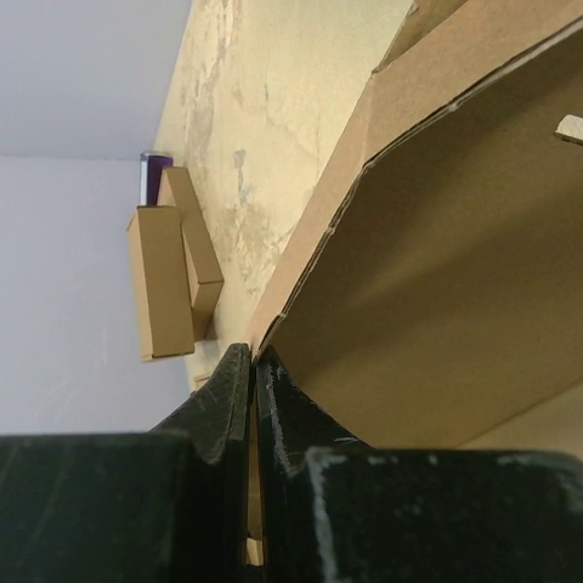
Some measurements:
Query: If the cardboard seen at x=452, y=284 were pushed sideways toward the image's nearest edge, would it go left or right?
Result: Right.
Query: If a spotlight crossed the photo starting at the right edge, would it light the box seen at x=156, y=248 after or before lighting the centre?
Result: After.
